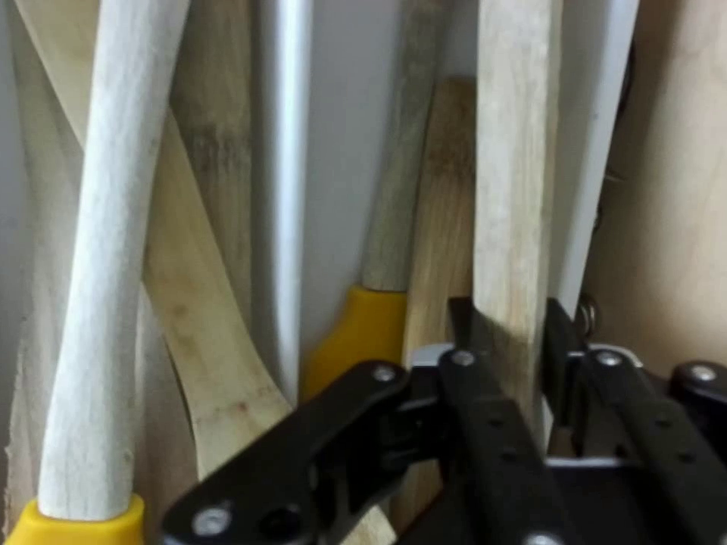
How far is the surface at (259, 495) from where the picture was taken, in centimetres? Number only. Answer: 9
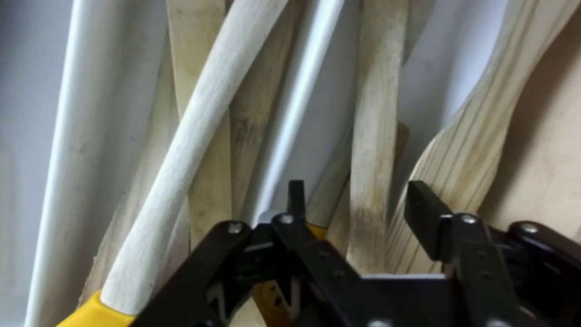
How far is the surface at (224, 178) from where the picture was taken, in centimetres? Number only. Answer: 16
